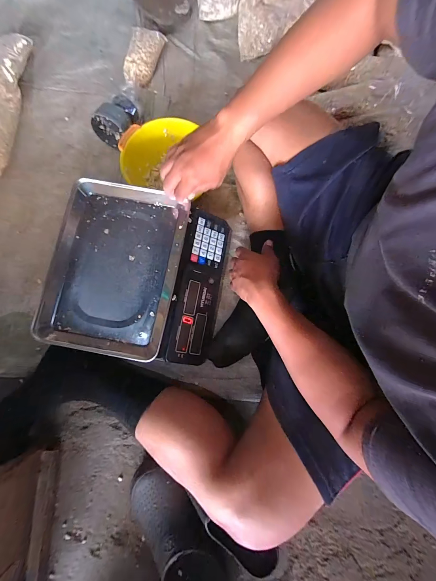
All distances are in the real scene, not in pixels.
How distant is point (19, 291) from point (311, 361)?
0.657 meters

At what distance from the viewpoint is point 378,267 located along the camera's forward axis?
0.312 metres

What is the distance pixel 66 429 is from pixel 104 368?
5.76 inches

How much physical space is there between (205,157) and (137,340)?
34.1cm

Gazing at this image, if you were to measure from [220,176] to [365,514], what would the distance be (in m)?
0.747

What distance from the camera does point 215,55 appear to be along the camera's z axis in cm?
73.8

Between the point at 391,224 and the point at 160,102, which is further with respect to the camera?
the point at 160,102

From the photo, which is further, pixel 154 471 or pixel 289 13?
pixel 289 13

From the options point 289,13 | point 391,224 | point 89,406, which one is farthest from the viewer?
point 289,13

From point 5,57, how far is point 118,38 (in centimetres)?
30.4

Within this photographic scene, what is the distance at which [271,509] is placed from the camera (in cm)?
37.2

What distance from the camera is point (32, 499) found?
0.485 metres

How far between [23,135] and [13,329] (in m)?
0.522

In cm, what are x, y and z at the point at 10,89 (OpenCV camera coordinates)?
(-53.5, -51.9, 65.5)

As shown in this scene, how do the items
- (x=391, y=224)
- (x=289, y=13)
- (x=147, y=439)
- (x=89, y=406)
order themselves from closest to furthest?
(x=391, y=224) → (x=147, y=439) → (x=89, y=406) → (x=289, y=13)

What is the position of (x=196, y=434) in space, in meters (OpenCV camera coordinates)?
(-0.036, 0.239, 0.420)

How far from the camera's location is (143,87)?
2.287 ft

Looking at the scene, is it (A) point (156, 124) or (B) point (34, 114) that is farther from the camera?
(B) point (34, 114)

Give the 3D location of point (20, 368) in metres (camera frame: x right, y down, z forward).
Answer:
(-0.425, 0.167, 0.547)

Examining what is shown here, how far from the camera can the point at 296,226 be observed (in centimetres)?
51.0

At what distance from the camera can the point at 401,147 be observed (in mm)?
593

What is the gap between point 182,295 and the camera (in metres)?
0.520

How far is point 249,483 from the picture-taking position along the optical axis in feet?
1.227
